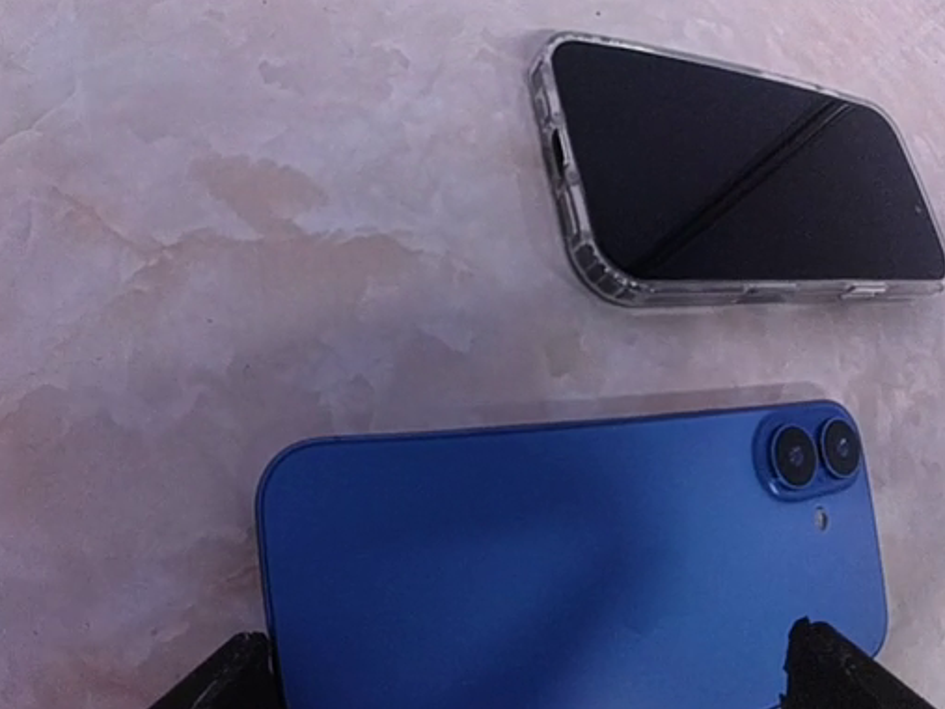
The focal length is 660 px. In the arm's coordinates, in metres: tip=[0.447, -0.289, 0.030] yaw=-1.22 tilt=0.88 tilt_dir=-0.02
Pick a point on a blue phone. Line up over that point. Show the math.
Blue phone: pixel (558, 588)
Going straight down, the gripper lands at: (495, 659)
Offset right in the image: about 0.012 m
Offset up in the image: about 0.013 m
Image right, in the arm's axes = (cos(yaw), sin(yaw)) = (cos(-1.22), sin(-1.22)) = (0.344, -0.939)
Image up, in the arm's axes = (-sin(yaw), cos(yaw)) = (0.939, 0.344)
Move = offset right * image right + offset up * image up = 0.012 * (0.344, -0.939) + 0.013 * (0.939, 0.344) = (0.016, -0.007) m
Target = tip + move = (0.447, -0.289) + (0.016, -0.007) = (0.463, -0.296) m
Distance to move = sqrt(0.016^2 + (-0.007)^2) = 0.017 m
Lined up to begin with (within 0.02 m)? 0.017 < 0.02, so yes
